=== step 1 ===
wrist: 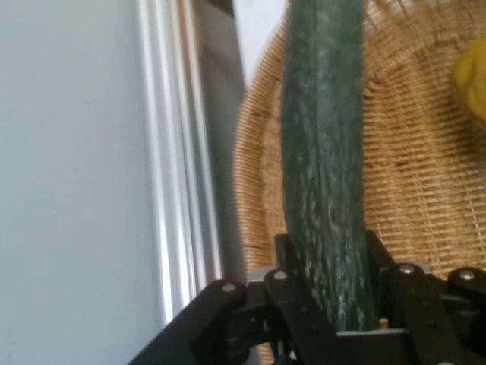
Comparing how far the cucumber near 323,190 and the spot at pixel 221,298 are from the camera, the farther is the cucumber near 323,190.
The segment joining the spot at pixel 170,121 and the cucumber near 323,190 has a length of 47.9 centimeters.
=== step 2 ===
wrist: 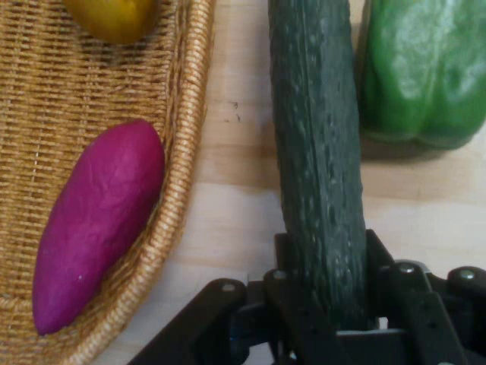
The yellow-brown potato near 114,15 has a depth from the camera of 24.8 centimeters.
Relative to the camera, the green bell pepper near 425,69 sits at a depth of 18.2 centimeters.
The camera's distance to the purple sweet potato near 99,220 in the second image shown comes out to 22.2 centimeters.
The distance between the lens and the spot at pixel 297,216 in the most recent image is 15.6 centimeters.
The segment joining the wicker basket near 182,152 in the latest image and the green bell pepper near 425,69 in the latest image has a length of 11.1 centimeters.
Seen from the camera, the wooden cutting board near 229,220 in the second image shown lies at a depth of 26.0 centimeters.
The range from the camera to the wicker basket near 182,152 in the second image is 21.8 centimeters.
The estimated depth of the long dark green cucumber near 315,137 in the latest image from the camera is 15.5 centimeters.
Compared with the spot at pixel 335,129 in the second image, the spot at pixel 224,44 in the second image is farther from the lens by 11.7 centimeters.
